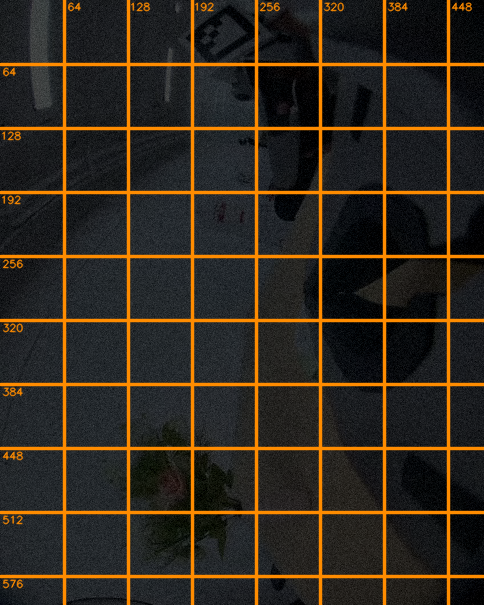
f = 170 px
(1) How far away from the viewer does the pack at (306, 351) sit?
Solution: Approximately 27.5 cm.
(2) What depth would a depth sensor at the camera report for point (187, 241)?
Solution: Maybe 144.4 cm.
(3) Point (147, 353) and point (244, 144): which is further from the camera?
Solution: I think point (244, 144).
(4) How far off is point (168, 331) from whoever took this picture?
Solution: 97.5 cm.
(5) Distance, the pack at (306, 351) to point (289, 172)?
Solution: Roughly 25.1 cm.
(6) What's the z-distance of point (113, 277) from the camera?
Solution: It's 107.3 cm away.
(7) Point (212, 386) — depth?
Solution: I'd estimate 86.6 cm.
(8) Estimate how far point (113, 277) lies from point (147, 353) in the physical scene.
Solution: About 66.9 cm apart.
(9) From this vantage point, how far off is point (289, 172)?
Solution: It's about 14.2 cm away.
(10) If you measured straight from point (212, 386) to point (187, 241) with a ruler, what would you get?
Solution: Close to 120.6 cm.
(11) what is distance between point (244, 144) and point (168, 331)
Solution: It's about 389.3 cm.
